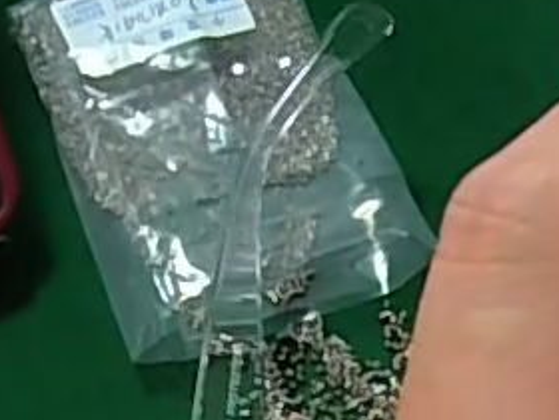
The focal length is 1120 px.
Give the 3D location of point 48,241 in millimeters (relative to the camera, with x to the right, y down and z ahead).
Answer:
(-55, 7, 268)

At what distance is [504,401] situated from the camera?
0.090 m

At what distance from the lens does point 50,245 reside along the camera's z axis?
268 millimetres

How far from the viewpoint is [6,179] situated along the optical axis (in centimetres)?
25.1

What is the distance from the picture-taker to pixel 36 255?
265 mm

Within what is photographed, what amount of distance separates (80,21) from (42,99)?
0.072 feet

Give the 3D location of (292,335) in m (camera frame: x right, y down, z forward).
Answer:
(0.003, 0.029, 0.262)

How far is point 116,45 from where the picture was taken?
0.930 feet

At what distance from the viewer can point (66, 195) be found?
0.273 metres

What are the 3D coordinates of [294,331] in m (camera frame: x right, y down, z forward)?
(0.004, 0.029, 0.263)

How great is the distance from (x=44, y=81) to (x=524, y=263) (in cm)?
21.3

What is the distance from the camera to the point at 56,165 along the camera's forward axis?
277 mm

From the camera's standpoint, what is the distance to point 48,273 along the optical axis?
0.875 ft

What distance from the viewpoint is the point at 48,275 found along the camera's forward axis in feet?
0.874
